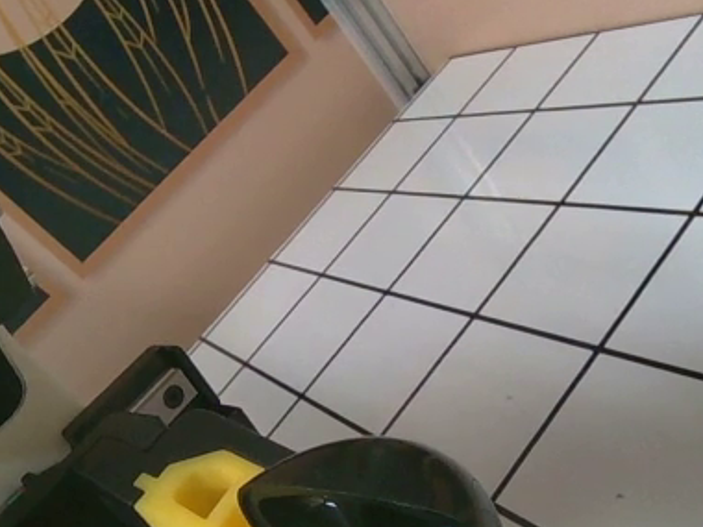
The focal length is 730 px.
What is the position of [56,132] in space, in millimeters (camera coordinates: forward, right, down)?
(688, -272, -120)

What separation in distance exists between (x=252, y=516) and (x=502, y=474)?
0.268 metres

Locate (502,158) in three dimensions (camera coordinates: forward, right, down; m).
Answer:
(0.584, 0.120, -0.083)

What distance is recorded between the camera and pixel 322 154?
827 mm

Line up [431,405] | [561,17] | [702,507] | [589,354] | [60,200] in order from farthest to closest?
[60,200] > [561,17] > [431,405] > [589,354] > [702,507]

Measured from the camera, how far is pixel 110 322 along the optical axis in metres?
0.725

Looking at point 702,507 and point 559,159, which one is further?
point 559,159

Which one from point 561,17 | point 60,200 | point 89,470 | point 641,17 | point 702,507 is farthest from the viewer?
point 60,200

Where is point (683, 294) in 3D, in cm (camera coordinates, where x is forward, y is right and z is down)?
(37.1, 17.1, 1.6)

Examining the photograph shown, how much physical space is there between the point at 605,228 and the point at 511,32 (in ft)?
1.085

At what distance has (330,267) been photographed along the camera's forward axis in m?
0.633

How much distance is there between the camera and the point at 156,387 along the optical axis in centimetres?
18.0

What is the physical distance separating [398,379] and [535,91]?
30.3cm

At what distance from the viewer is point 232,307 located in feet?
2.292

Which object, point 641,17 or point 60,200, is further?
point 60,200

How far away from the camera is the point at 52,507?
0.148 metres

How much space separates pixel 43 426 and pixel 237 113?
0.640 m

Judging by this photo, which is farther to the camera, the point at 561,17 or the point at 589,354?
the point at 561,17

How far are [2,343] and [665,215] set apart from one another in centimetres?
38.0

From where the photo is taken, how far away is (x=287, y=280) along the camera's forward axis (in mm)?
667

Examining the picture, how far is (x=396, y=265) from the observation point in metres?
0.567

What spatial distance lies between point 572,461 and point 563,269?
14.1cm

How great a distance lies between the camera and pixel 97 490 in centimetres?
15.0
